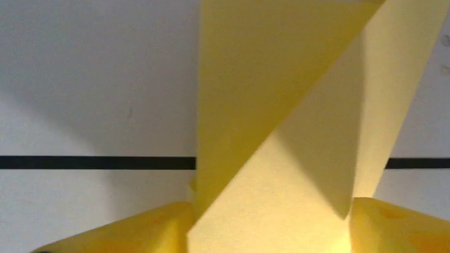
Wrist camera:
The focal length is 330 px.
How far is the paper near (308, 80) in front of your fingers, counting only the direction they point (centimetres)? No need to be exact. Approximately 2 cm.
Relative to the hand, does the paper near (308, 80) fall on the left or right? That's right.
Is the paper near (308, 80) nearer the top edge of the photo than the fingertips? Yes.
